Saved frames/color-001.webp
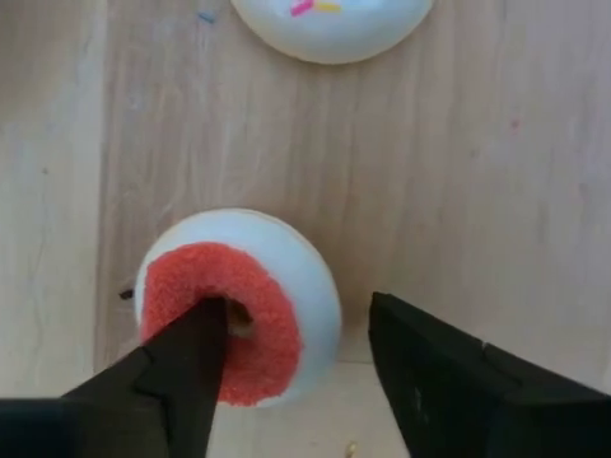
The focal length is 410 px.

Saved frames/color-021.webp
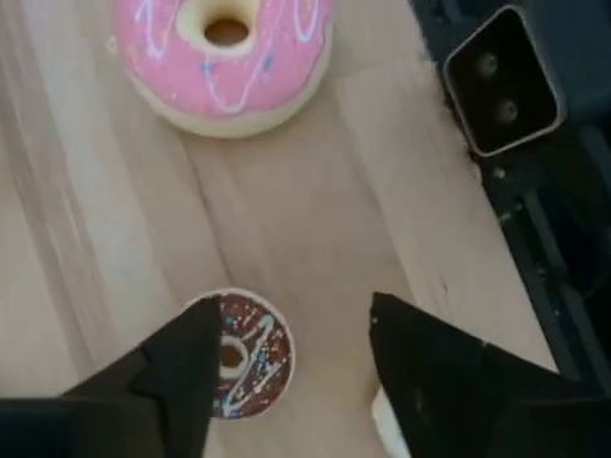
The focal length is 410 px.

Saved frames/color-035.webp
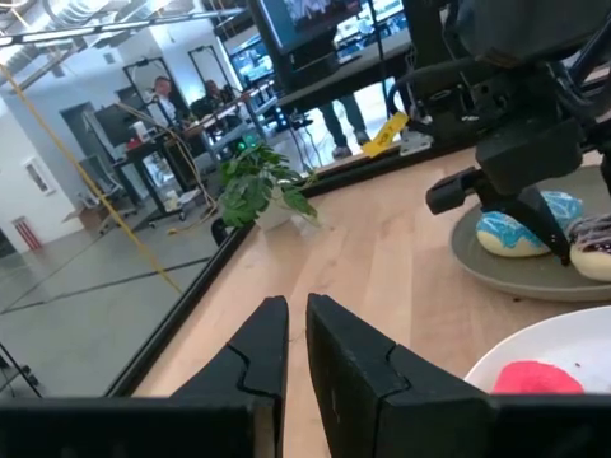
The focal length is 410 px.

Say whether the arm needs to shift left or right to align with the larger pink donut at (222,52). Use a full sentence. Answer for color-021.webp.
In the photo, the larger pink donut at (222,52) is found to the left of the gripper.
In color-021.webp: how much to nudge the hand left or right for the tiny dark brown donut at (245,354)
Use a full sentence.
Measured left/right from the fingertips, the tiny dark brown donut at (245,354) sits 0.5 inches left.
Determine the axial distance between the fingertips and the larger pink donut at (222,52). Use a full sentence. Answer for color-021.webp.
In the gripper's forward direction, the gap from the tips to the larger pink donut at (222,52) measures 2.7 inches.
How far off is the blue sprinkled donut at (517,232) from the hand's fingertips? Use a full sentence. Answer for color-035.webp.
The distance separating the blue sprinkled donut at (517,232) from the fingertips is 12.8 inches.
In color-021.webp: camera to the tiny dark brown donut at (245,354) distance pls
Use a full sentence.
The camera is separated from the tiny dark brown donut at (245,354) by 6.0 inches.
